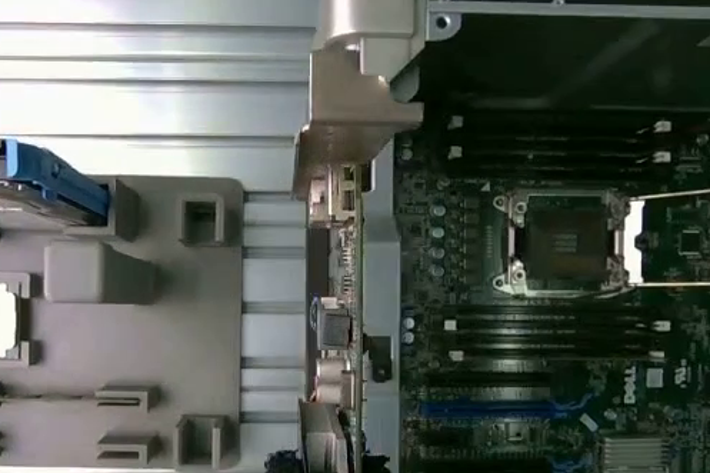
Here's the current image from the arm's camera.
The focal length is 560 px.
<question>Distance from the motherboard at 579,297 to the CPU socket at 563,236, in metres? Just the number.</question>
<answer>0.045</answer>
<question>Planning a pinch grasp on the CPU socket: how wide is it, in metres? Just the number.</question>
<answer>0.083</answer>
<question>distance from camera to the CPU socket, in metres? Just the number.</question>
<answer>0.391</answer>
